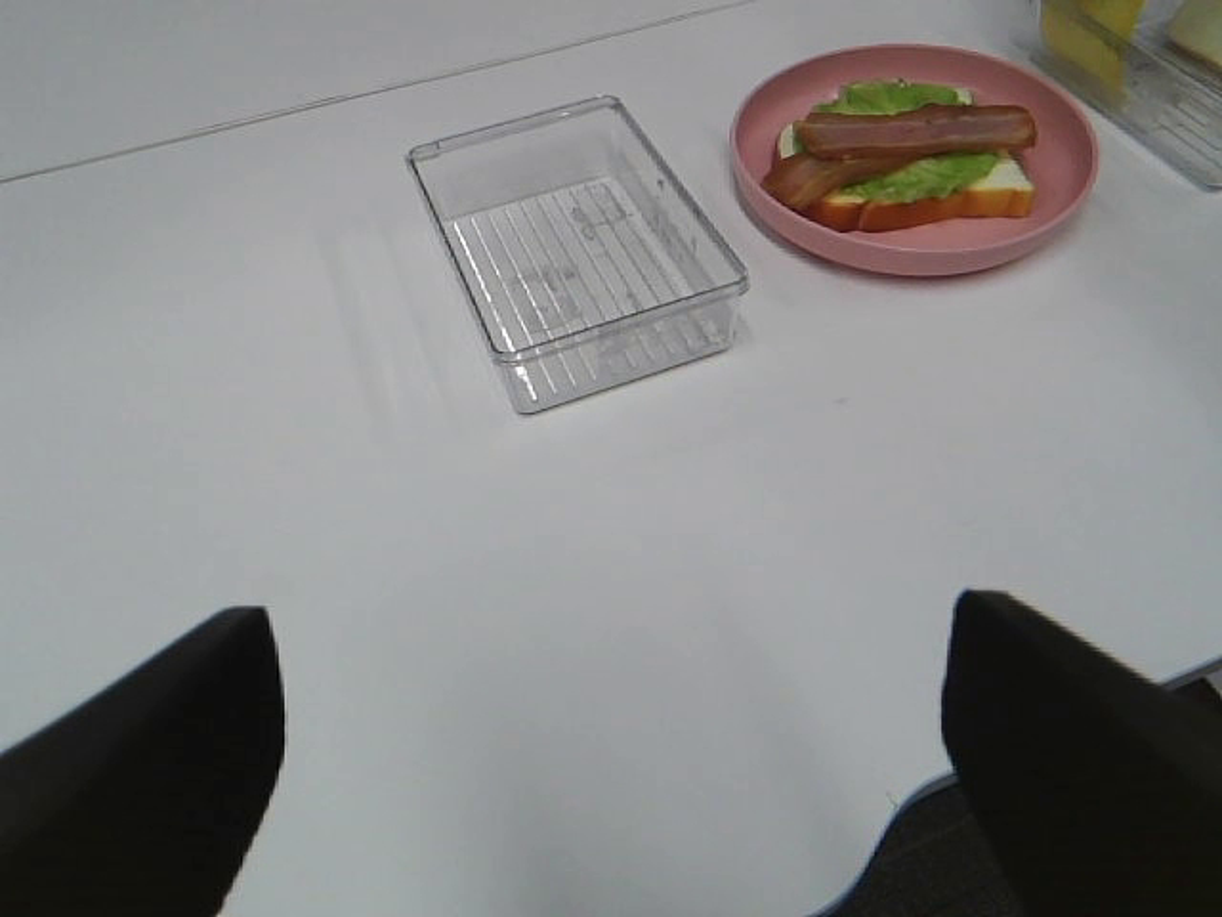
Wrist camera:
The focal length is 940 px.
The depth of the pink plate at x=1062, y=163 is 0.56 meters.
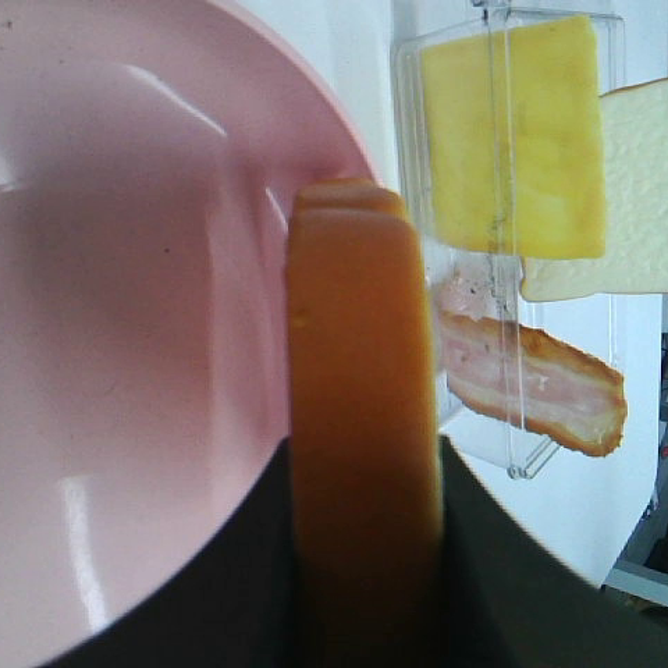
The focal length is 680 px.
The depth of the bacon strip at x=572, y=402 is 0.26 meters.
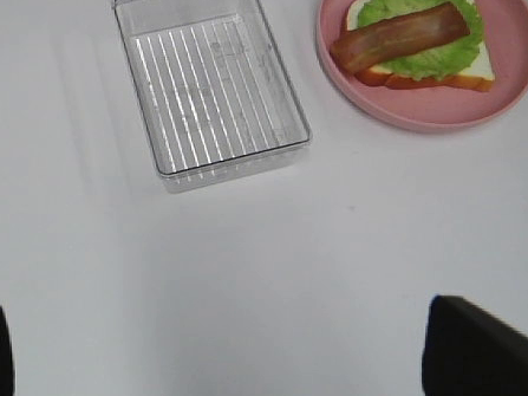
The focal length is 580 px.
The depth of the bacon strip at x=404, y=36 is 0.54 meters.
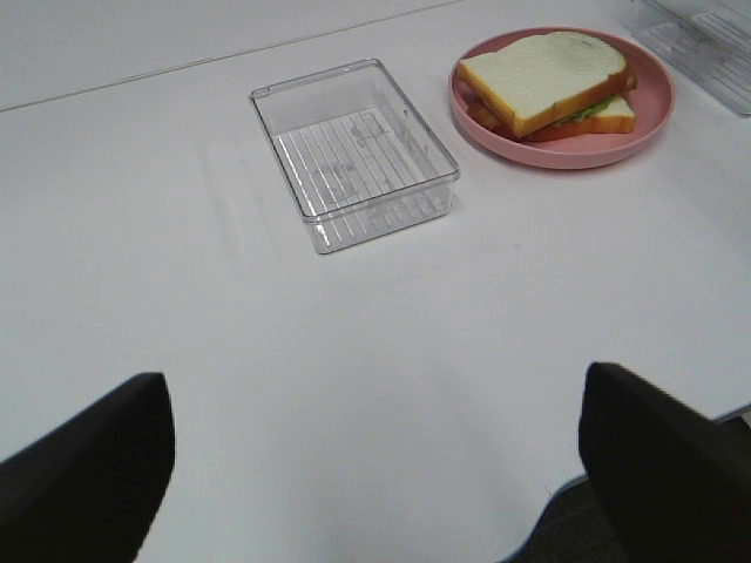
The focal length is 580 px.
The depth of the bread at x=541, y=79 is 0.53 meters.
